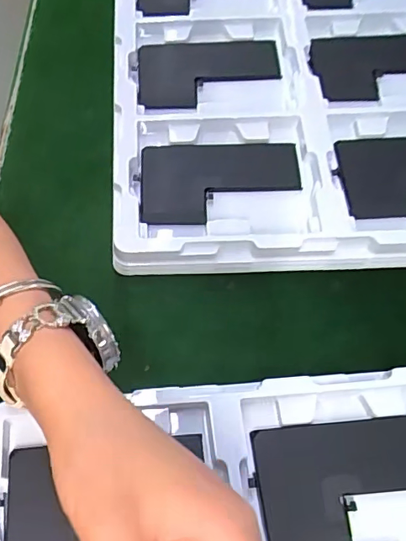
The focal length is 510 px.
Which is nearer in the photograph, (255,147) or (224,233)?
(224,233)

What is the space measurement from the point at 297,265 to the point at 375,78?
16.4cm

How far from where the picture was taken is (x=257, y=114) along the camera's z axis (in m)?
0.374

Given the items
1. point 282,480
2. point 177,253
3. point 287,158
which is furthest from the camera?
point 287,158

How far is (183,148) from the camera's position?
36.2 centimetres

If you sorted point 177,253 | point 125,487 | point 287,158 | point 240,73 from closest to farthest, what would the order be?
point 125,487 < point 177,253 < point 287,158 < point 240,73

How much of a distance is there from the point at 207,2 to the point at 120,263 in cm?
24.3

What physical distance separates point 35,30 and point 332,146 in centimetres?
28.9

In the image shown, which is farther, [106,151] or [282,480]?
[106,151]

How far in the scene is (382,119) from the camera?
0.379 meters

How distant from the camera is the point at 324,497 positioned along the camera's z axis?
27.5 cm

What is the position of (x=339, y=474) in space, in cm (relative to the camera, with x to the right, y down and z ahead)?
(7.3, 11.0, 28.0)

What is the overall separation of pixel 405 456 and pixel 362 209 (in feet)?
0.498

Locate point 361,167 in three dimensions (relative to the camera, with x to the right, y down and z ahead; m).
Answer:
(0.106, -0.069, 0.362)

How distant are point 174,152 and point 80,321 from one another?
162mm

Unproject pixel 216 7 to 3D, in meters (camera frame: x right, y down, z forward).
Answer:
(0.009, -0.211, 0.428)

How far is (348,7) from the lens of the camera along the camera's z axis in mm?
430

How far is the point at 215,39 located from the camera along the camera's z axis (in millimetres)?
417

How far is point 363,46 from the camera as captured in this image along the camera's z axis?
1.362 feet

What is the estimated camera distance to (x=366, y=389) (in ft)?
0.978

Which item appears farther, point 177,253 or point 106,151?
point 106,151

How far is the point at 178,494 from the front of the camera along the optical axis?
186 mm

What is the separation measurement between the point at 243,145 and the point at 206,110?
0.125 feet
